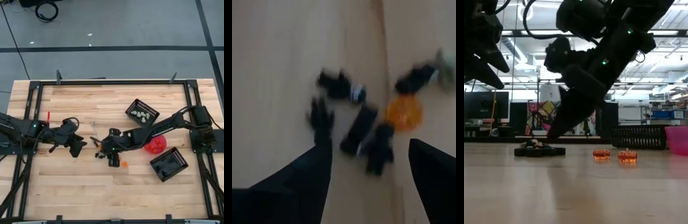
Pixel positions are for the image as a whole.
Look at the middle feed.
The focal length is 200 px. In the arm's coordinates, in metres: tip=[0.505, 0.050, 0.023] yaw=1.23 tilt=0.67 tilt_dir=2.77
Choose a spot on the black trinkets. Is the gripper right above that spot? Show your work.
Black trinkets: at (364, 127)
Going straight down, the gripper lands at: (365, 152)
Gap right in the image ≈ -0.001 m
Gap up in the image ≈ 0.015 m
Image right, in the arm's axes = (cos(yaw), sin(yaw)) = (cos(1.23), sin(1.23)) = (0.334, 0.942)
Image up, in the arm's axes = (-sin(yaw), cos(yaw)) = (-0.942, 0.334)
Move = gap right × image right + gap up × image up = -0.001 × (0.334, 0.942) + 0.015 × (-0.942, 0.334) = (-0.014, 0.004) m
New position = tip + move = (0.505, 0.050) + (-0.014, 0.004) = (0.491, 0.054) m
Length of the move = √((-0.014)² + 0.004²) = 0.015 m
Lined up (within 0.02 m)? 0.015 < 0.02, so yes
